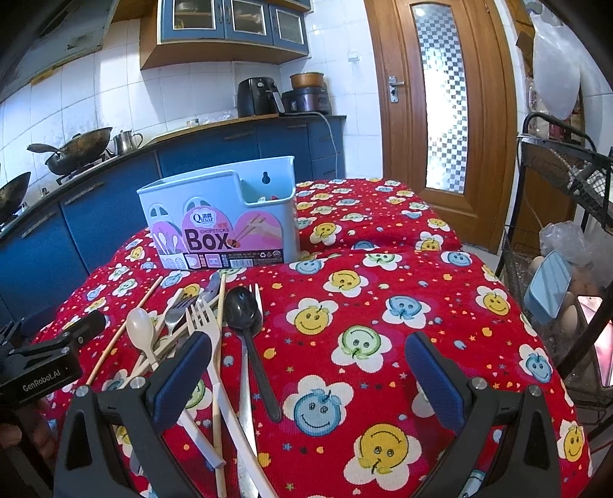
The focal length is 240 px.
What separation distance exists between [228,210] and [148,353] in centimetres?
15.3

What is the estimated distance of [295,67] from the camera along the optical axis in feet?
4.299

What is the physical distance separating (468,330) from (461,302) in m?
0.032

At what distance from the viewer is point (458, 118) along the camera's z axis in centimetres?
94.0

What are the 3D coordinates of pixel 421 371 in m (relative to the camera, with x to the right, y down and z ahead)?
(0.050, 0.046, 0.087)

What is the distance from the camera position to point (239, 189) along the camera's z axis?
0.687 ft

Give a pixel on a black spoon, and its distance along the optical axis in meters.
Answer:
(243, 310), 0.178 meters

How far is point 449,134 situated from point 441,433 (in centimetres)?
147.8

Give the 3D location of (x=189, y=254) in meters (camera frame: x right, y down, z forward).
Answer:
(-0.138, -0.013, 0.252)

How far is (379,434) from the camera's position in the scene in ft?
0.313

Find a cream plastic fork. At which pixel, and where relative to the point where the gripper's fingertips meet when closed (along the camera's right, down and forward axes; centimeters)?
(202,322), offset (-8.4, 0.8, 4.0)

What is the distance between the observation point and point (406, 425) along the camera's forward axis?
9.7 cm

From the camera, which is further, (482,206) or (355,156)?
(355,156)

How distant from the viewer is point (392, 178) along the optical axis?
54.93 inches

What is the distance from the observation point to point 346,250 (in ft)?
0.904

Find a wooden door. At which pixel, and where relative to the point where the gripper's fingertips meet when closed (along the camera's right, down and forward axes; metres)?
(440,96), offset (0.764, -1.010, 0.793)

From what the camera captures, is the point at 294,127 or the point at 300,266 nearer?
the point at 300,266

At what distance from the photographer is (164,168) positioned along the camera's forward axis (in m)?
0.656

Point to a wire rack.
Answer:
(599, 197)

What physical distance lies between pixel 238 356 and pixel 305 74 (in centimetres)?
161.3

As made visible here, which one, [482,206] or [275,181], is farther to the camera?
[482,206]
